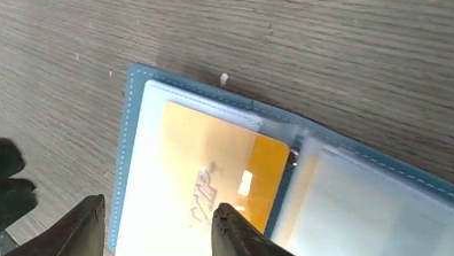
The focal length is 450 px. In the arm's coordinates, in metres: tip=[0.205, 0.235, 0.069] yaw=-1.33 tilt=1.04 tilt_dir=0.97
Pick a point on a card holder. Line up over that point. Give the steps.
Card holder: at (431, 229)
Spot straight below the gripper: (227, 190)
Offset right in the image ≈ 0.069 m
Offset up in the image ≈ 0.001 m
Image right, in the arm's axes = (cos(yaw), sin(yaw)) = (cos(-1.33), sin(-1.33)) = (0.238, -0.971)
Image up, in the arm's axes = (-sin(yaw), cos(yaw)) = (0.971, 0.238)
Move = offset right × image right + offset up × image up = 0.069 × (0.238, -0.971) + 0.001 × (0.971, 0.238) = (0.017, -0.067) m
New position = tip + move = (0.205, 0.235) + (0.017, -0.067) = (0.222, 0.168) m
Length of the move = √(0.017² + (-0.067)²) = 0.069 m
Lined up to begin with (within 0.02 m)? 0.069 ≥ 0.02, so no
